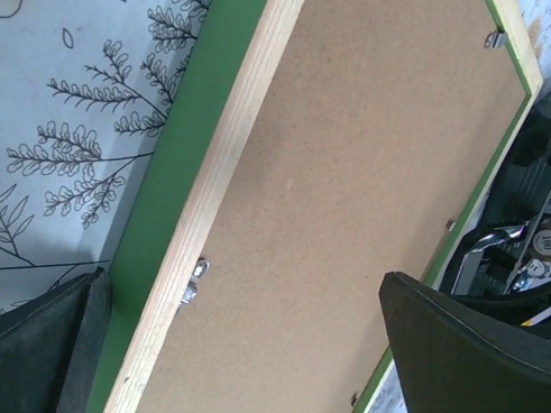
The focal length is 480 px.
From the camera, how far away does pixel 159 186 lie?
5.61 inches

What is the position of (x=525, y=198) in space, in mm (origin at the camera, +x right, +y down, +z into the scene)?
(241, -8, 477)

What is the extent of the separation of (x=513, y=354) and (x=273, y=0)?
4.05 inches

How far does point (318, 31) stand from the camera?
16.3cm

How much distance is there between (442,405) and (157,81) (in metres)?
0.11

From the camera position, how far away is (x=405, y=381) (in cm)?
12.7

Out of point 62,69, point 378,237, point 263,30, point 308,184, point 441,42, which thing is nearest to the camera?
point 62,69

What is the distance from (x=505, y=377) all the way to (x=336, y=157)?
5.52 inches

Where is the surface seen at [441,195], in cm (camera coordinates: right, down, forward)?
(11.7, -0.7, 34.8)

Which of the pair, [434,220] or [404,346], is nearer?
[404,346]

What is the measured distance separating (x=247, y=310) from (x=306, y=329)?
70mm

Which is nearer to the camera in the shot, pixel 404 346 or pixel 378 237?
pixel 404 346

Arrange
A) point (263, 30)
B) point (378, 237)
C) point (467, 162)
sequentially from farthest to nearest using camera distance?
point (467, 162), point (378, 237), point (263, 30)

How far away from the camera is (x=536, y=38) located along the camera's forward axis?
39.3cm

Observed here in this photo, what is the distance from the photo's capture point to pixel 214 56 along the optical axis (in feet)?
0.45

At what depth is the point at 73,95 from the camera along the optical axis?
0.380ft

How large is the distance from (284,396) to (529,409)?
23.4cm

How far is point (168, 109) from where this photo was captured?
0.14m

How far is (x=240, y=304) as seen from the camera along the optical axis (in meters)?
0.20

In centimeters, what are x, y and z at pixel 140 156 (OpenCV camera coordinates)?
(-4.0, -1.5, 14.0)

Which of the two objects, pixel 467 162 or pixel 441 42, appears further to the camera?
pixel 467 162

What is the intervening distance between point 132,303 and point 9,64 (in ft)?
0.25

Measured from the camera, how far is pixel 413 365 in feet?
0.40
